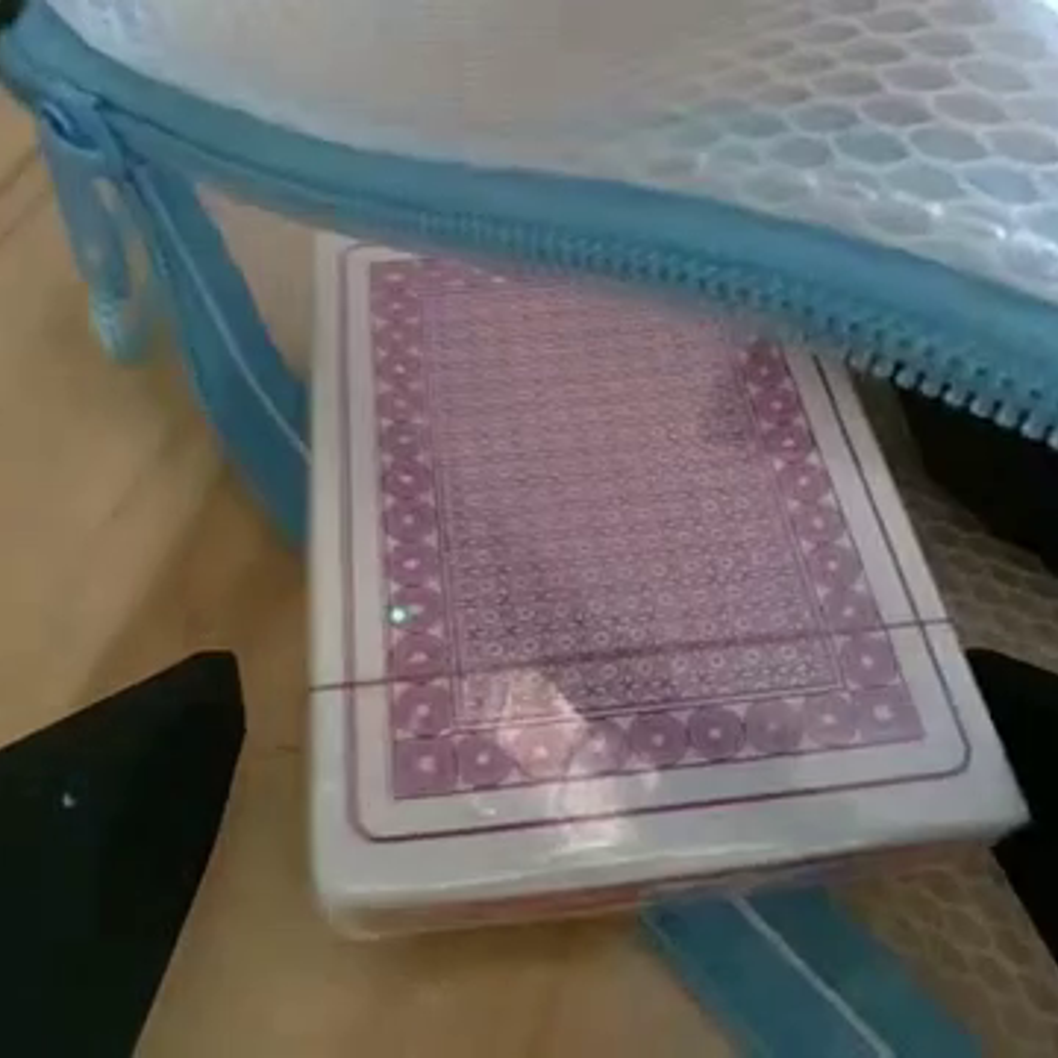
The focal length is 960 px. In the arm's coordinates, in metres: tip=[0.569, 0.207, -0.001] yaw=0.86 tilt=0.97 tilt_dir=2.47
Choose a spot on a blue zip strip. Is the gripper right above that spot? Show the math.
Blue zip strip: at (841, 289)
Where the gripper would land: (601, 695)
Gap right in the image ~ 0.020 m
Gap up in the image ~ 0.016 m
Image right, in the arm's axes = (cos(yaw), sin(yaw)) = (cos(0.86), sin(0.86)) = (0.652, 0.758)
Image up, in the arm's axes = (-sin(yaw), cos(yaw)) = (-0.758, 0.652)
Move = gap right * image right + gap up * image up = 0.020 * (0.652, 0.758) + 0.016 * (-0.758, 0.652) = (0.001, 0.026) m
Goal = tip + move = (0.569, 0.207) + (0.001, 0.026) = (0.570, 0.233) m
Distance to move = sqrt(0.001**2 + 0.026**2) = 0.026 m
Lined up (within 0.02 m)? 0.026 >= 0.02, so no
